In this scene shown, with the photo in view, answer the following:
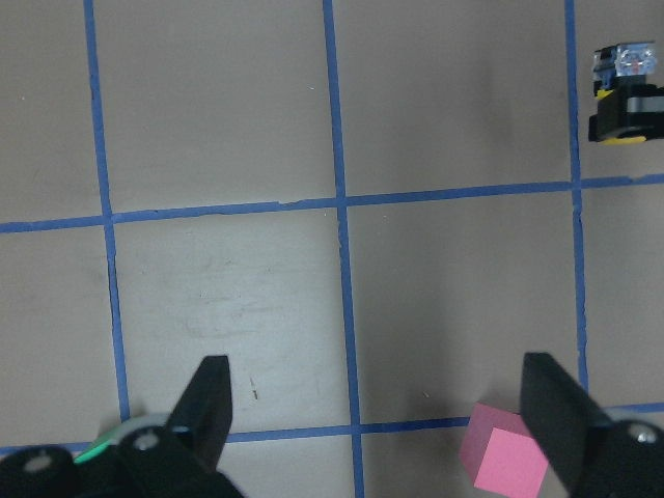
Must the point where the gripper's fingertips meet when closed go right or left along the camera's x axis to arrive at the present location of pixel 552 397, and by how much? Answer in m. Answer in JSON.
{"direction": "right", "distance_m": 0.042}

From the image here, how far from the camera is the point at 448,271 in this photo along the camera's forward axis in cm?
49.7

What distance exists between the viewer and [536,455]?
0.45 m

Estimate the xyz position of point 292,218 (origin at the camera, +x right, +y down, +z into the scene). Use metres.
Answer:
(-0.049, -0.029, 0.494)

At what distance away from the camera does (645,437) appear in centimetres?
9.6

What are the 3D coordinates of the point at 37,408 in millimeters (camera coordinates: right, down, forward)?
(-317, 169, 506)

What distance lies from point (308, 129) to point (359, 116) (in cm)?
5.3

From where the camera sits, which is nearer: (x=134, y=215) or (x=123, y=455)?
(x=123, y=455)

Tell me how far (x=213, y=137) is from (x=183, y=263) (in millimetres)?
131

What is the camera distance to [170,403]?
0.51m

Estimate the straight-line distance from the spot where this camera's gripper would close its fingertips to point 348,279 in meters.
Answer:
0.34

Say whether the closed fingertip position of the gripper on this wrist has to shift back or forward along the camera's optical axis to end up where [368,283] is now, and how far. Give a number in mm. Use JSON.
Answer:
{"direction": "forward", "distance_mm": 339}

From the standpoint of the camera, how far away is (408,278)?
498mm

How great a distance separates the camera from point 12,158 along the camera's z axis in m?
0.49

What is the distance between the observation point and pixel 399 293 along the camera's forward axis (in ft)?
1.64

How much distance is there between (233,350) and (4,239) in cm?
26.1

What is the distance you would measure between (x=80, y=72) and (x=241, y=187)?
19.7cm

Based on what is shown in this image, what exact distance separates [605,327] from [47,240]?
58.1cm

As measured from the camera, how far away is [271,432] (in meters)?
0.51

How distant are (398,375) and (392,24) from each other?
355 mm

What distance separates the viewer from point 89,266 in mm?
497

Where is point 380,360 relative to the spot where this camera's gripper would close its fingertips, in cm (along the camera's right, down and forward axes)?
(3.0, 7.9, 34.4)

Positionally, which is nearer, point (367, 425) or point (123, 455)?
point (123, 455)

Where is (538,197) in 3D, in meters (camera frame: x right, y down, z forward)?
(0.201, -0.050, 0.492)

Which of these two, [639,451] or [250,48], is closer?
[639,451]
